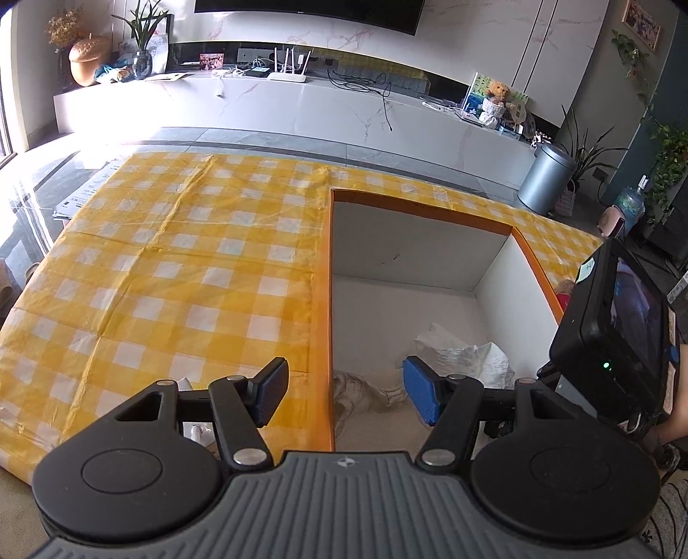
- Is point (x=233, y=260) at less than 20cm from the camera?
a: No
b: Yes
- a
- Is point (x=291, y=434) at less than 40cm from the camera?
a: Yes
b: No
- a
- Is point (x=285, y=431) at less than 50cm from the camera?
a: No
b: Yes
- b
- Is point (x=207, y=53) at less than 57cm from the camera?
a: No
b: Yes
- a
